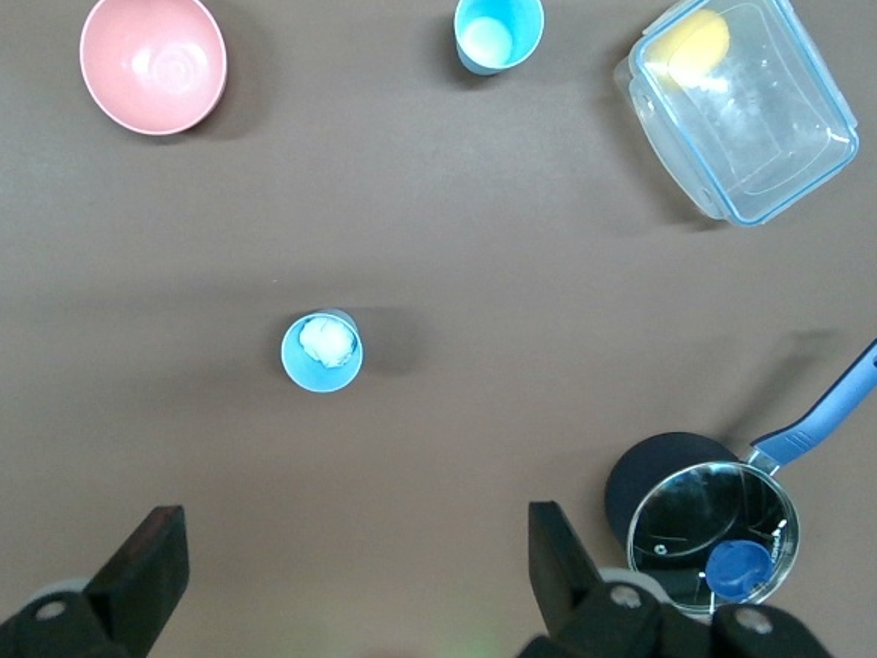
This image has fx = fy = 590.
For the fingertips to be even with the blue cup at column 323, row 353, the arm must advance 442 millimetres.
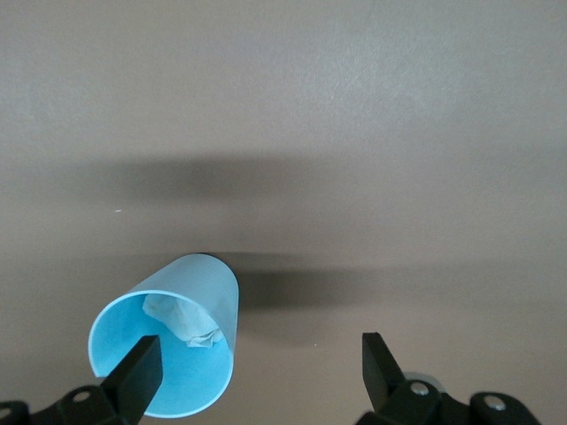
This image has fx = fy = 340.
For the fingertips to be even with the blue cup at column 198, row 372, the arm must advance 44 millimetres.
